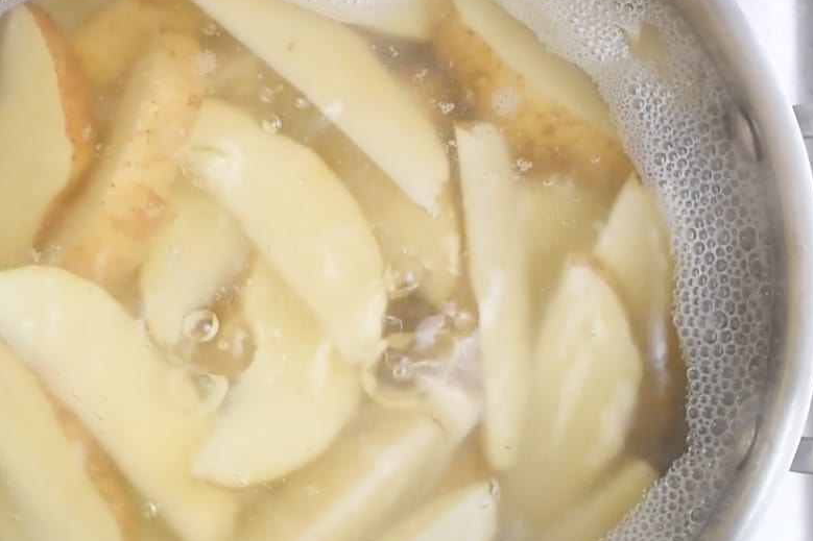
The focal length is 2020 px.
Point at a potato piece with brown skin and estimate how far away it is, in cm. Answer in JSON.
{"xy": [132, 168], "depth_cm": 53.4}
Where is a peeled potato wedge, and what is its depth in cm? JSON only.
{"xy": [497, 287], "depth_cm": 53.6}
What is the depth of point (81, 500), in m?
0.538
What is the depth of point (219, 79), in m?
0.539
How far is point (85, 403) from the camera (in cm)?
53.4
